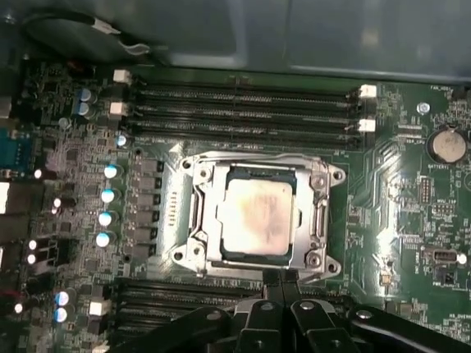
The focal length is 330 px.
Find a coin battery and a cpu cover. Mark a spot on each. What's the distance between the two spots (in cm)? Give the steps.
Coin battery: at (447, 145), depth ≈ 19.6 cm
Cpu cover: at (317, 221), depth ≈ 19.3 cm
Gap in the image plane ≈ 9.1 cm
Depth gap = 19.6 − 19.3 = 0.3 cm
Straight-line distance = √(gap in the image plane² + depth gap²) = √(9.1² + 0.3²) = 9.1 cm
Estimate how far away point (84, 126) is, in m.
0.208
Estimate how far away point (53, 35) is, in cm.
17.5
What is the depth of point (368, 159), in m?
0.202
